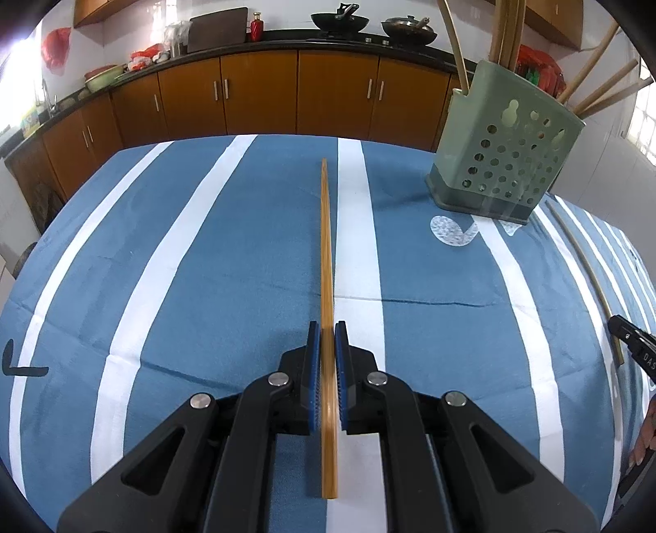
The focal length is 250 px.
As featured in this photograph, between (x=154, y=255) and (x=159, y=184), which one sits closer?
(x=154, y=255)

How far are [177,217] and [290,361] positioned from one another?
162 mm

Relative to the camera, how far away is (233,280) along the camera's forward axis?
14.8 centimetres

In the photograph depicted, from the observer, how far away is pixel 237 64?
861mm

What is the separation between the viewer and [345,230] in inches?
7.20

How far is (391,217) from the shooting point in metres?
0.20

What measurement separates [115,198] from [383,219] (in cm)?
28.0

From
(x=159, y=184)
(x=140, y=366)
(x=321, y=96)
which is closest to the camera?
(x=140, y=366)

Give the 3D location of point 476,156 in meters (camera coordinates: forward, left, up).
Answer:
(0.171, -0.125, 0.092)

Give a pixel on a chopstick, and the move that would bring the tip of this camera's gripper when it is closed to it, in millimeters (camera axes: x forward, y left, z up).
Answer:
[325,245], offset (32, 1, 48)

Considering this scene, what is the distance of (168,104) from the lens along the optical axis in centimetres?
95.3

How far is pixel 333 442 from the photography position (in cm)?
9.0

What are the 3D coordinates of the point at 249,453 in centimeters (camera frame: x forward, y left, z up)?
(4.5, 1.8, -4.4)

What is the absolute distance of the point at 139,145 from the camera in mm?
1105

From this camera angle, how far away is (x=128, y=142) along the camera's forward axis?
106.7 centimetres

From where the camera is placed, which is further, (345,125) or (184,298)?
(345,125)

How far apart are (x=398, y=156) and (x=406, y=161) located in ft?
0.04

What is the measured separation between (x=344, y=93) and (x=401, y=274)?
47.46 inches
